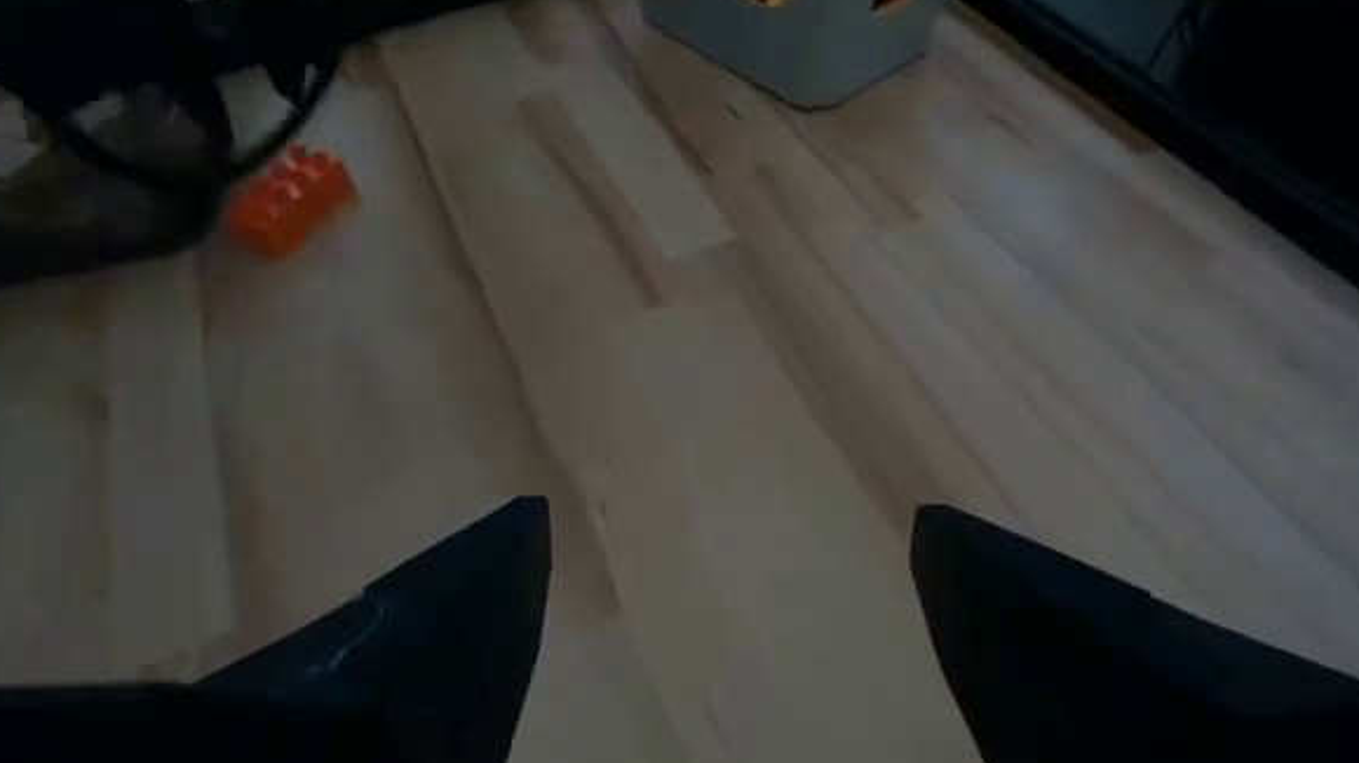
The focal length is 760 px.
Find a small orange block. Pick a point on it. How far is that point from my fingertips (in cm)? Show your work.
Where the fingertips would meet: at (741, 525), depth ≈ 10.9 cm
Small orange block: at (289, 200), depth ≈ 41.5 cm
Forward = object depth − fingertip depth = 41.5 − 10.9 = 30.6 cm
Right of the fingertips ≈ -21.8 cm
Down from the fingertips ≈ -12.5 cm
Distance = √(forward² + right² + down²) = √(30.6² + (-21.8)² + (-12.5)²) = 39.6 cm
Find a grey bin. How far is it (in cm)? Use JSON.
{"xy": [815, 48], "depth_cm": 43.3}
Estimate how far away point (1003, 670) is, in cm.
8.3
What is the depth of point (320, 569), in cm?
30.7
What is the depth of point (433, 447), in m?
0.339
